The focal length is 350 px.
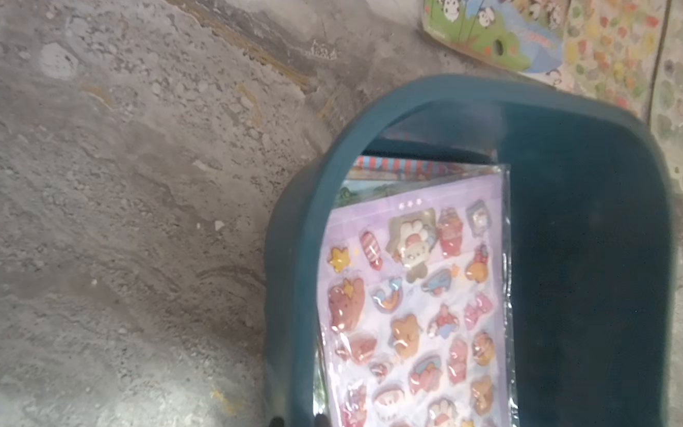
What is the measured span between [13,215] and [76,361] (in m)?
0.05

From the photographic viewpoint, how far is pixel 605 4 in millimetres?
240

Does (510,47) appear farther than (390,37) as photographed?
Yes

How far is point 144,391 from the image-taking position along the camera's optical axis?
4.49 inches

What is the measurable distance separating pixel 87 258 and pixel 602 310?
200 millimetres

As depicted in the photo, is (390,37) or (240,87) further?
(390,37)

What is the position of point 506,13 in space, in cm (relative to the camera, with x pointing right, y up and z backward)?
(8.3, 9.6, -19.6)

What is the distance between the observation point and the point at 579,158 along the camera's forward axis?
14.8 cm

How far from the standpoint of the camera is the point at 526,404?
173 millimetres

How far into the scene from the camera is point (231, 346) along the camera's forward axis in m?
0.13

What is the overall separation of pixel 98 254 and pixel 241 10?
0.320ft

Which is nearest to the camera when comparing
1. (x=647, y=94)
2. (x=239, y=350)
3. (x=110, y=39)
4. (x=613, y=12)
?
(x=110, y=39)

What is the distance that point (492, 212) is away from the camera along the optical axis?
0.502 ft

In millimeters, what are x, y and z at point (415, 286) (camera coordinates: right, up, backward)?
(27, -27, -137)

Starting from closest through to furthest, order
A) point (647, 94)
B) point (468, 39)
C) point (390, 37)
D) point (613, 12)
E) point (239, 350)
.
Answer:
1. point (239, 350)
2. point (390, 37)
3. point (468, 39)
4. point (613, 12)
5. point (647, 94)

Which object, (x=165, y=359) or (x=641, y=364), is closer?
(x=165, y=359)

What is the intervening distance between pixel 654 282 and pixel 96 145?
207mm

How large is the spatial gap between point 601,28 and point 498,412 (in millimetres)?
223

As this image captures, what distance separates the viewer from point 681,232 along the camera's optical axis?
0.997 ft

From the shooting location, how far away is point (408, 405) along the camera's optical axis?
0.14 meters

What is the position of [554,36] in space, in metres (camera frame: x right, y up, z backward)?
(0.117, 0.091, -0.215)

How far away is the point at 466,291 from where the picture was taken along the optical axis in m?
0.15

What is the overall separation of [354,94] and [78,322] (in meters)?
0.13
